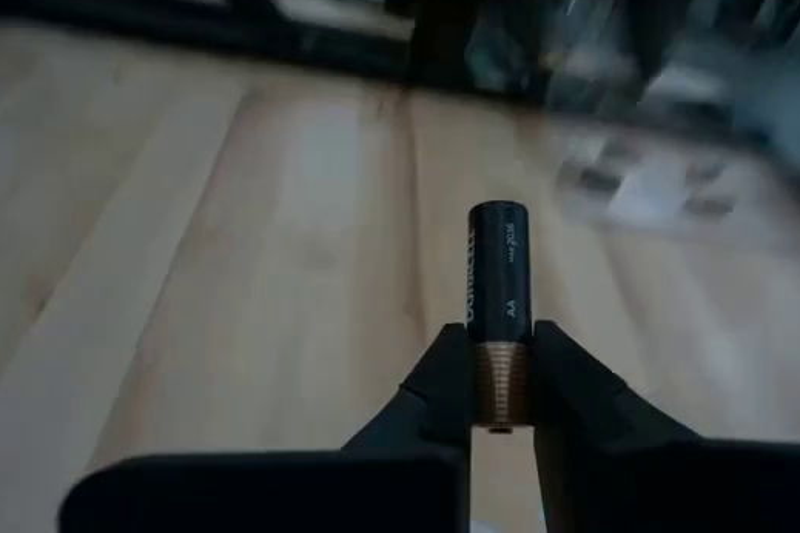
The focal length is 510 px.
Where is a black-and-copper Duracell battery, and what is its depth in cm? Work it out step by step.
Location: (498, 273)
Opposite edges: (498, 202), (498, 432)
Size in pixels = 432 - 202 = 230 px
Actual size ≈ 5.0 cm
Distance from the camera = focal length · actual size / size in pixels = 510 · 5.0 / 230 = 11.1 cm
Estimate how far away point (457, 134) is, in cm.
42.9
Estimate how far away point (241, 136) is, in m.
0.362
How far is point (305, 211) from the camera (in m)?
0.322
